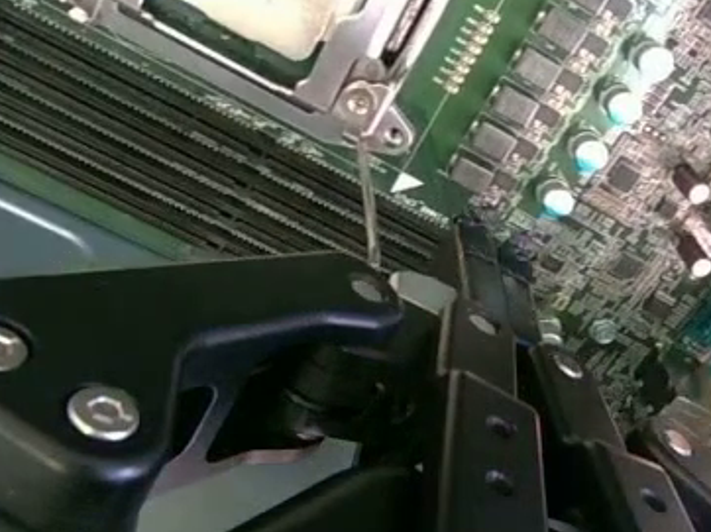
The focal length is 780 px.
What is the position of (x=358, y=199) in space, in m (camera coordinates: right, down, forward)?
(0.001, -0.018, 0.212)

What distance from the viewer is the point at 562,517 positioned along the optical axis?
0.313 ft

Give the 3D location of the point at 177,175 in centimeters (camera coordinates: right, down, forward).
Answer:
(-4.7, -2.4, 21.3)

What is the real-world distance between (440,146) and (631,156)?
0.05m

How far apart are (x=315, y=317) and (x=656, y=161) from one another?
0.442 ft

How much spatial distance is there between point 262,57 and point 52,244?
0.246 ft

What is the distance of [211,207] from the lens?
0.22 meters

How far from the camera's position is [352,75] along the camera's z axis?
7.64 inches

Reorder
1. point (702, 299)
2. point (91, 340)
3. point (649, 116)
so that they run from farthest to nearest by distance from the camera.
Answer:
point (702, 299) → point (649, 116) → point (91, 340)

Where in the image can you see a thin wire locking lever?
(366, 187)

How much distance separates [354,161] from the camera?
8.19 inches

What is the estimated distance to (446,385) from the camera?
0.314 ft

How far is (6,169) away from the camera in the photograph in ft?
0.71

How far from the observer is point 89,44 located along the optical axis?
19.9cm

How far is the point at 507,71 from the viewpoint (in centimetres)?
19.4

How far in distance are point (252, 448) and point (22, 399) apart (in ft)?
0.13

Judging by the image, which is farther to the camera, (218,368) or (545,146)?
(545,146)

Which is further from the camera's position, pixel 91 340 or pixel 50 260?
pixel 50 260
